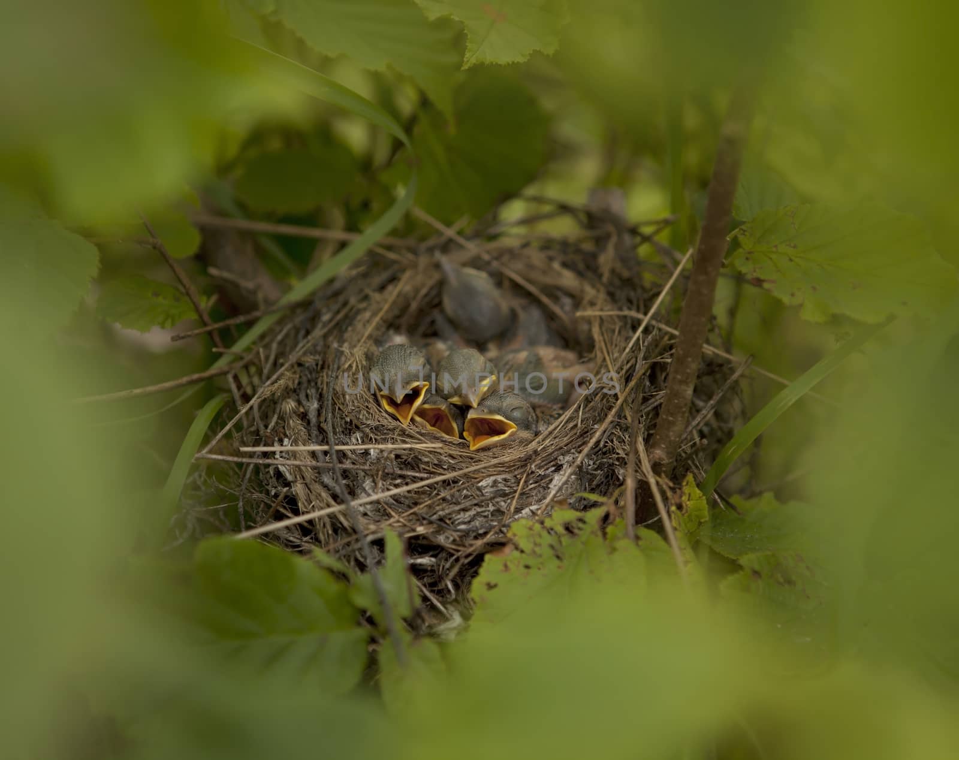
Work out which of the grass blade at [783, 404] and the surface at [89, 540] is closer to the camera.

The closer one is the surface at [89, 540].

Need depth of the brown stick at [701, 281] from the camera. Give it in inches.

Looks like 7.4 inches.

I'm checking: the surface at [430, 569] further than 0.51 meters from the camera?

No

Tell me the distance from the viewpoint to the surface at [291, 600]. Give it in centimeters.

Looks like 18.6 centimeters.

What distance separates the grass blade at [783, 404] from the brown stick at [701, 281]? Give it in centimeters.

My estimate is 6.6 centimeters.

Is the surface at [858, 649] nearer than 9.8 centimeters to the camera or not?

No

